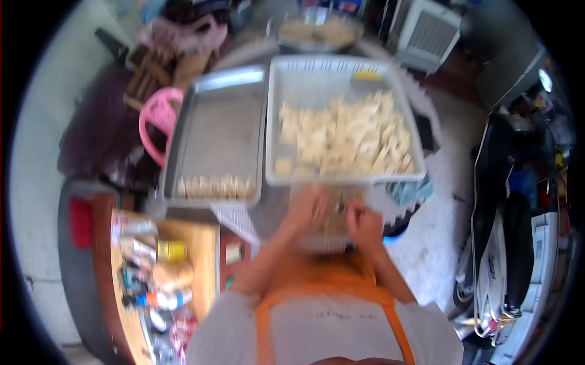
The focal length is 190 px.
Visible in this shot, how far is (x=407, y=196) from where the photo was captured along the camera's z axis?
0.48 m

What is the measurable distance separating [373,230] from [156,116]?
4.348 ft

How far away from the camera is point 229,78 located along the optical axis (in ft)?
2.03

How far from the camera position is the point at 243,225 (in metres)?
0.50

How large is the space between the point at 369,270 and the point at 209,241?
0.56 metres

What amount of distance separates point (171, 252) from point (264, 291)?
38.9 centimetres

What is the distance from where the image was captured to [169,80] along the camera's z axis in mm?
1003

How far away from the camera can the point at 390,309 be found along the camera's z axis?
0.695 ft

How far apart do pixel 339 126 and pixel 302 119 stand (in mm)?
111

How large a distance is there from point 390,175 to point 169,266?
2.449 feet

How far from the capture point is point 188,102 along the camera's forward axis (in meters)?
0.55

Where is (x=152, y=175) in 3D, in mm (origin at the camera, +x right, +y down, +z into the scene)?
(-1152, -129, 1173)

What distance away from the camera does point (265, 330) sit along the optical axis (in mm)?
191

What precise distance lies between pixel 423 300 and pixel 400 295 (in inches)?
45.35

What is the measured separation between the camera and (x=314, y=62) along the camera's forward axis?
57.2 cm

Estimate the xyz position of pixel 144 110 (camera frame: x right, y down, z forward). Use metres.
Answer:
(-0.967, -0.523, 0.808)

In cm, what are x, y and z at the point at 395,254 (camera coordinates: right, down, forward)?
(67.0, 41.9, 108.4)

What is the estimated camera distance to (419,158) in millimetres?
474
